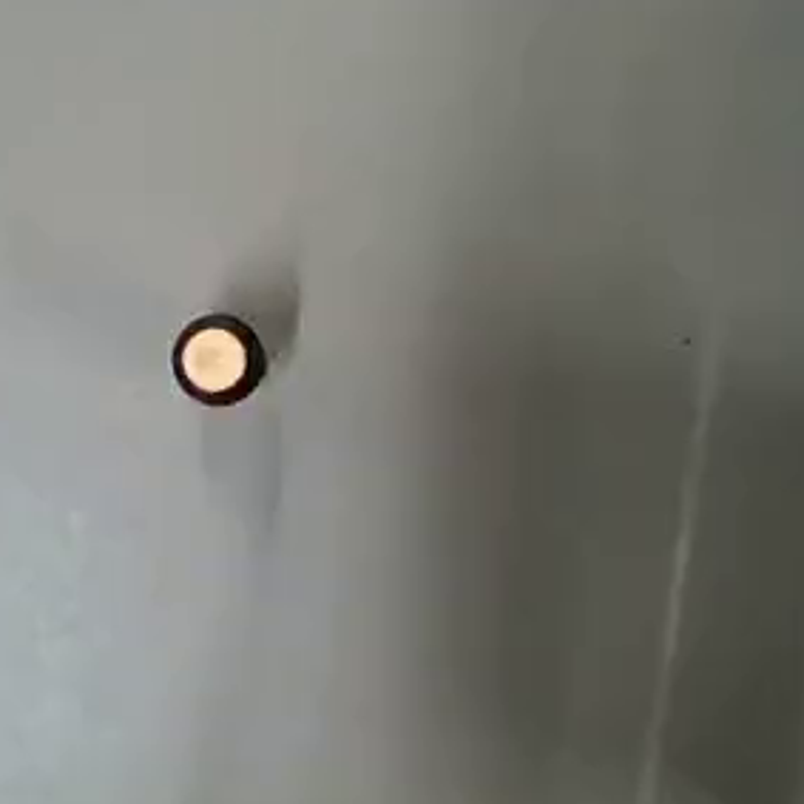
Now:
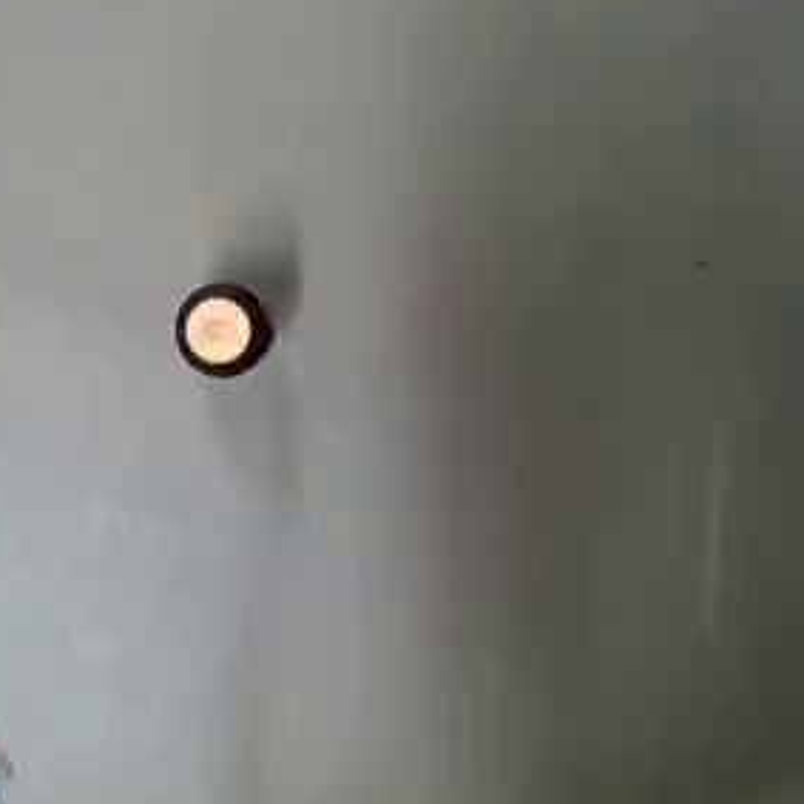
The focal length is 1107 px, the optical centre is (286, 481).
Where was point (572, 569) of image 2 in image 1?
[536, 622]
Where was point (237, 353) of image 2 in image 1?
[230, 383]
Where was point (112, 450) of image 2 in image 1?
[99, 465]
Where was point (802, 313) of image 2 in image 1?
[778, 395]
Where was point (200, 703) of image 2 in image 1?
[161, 721]
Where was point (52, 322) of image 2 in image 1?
[53, 335]
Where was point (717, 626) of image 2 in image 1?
[672, 690]
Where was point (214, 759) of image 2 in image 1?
[170, 778]
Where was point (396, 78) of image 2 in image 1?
[408, 132]
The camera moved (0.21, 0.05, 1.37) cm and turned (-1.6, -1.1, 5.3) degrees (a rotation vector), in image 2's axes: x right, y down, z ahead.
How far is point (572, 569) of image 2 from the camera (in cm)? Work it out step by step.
In image 1: (536, 622)
Lens distortion: small
With the camera's turn undone = (536, 622) rotated by (1.6, 1.1, -5.3) degrees = (568, 567)
Parallax in x = 568 − 572 = -4 px, too small to triangulate
Estimated depth ≈ 60.1 cm
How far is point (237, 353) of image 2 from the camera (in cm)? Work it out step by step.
In image 1: (230, 383)
Lens distortion: small
With the camera's turn undone = (230, 383) rotated by (1.6, 1.1, -5.3) degrees = (241, 357)
Parallax in x = 241 − 237 = 4 px, too small to triangulate
Estimated depth ≈ 49.4 cm
